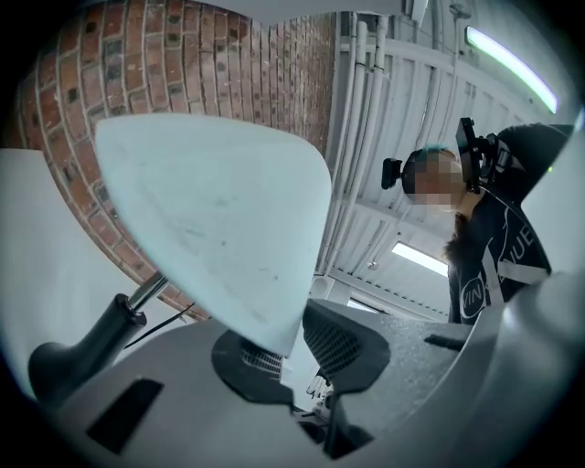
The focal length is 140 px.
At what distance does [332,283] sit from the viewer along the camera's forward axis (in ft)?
5.405

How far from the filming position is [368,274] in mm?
2684

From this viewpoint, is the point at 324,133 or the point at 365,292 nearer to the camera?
the point at 324,133

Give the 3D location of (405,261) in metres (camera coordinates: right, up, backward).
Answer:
(1.955, -0.512, -2.019)

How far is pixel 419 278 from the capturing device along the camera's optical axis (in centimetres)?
201.1

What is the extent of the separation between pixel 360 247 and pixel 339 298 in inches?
46.64

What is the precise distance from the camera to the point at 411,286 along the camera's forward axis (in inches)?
86.68

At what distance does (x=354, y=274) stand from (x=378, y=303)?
0.860 meters

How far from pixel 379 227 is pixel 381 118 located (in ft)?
4.978

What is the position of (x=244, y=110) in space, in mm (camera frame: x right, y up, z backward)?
(-211, 526, -459)

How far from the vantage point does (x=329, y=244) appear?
2.254 m

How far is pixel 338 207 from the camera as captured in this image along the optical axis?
175.0cm

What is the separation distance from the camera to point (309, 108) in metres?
0.826

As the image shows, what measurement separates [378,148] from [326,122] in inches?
29.39

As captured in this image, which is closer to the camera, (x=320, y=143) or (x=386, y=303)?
(x=320, y=143)

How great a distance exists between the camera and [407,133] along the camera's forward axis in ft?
3.617

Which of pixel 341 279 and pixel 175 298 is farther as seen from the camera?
pixel 341 279
